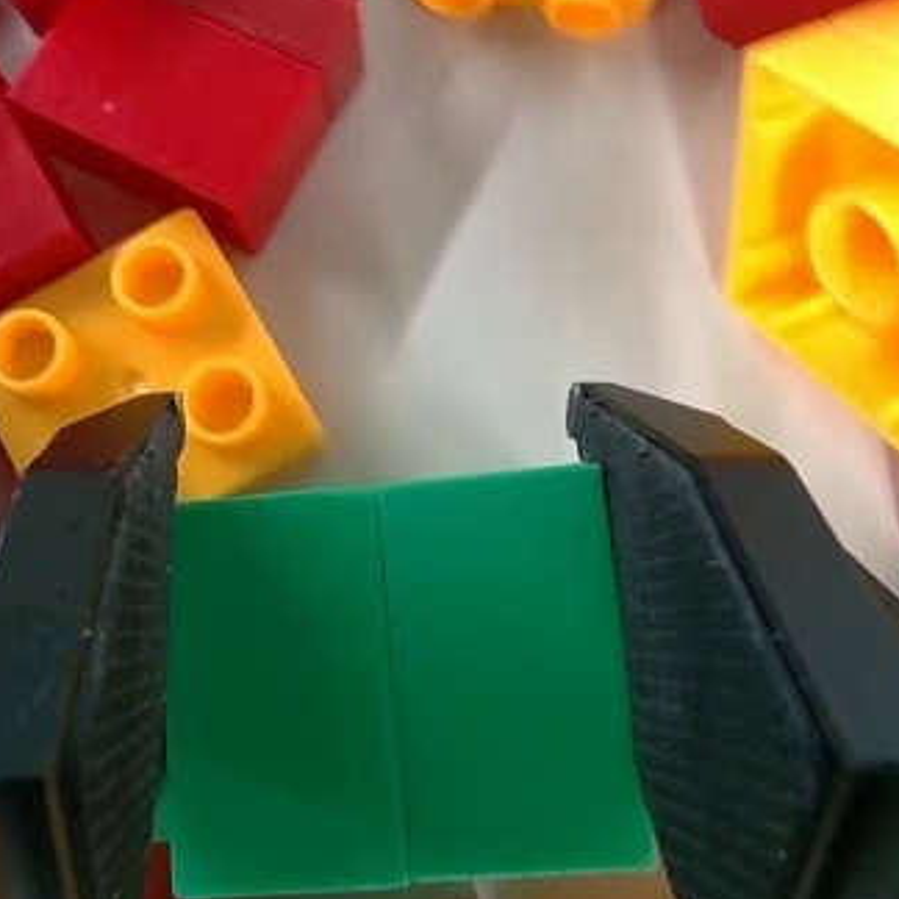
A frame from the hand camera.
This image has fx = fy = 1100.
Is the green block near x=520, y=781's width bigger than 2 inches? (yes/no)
no
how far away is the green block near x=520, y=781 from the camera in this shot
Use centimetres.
8.6 centimetres, roughly.
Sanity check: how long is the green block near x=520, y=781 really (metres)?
Roughly 0.031 metres.
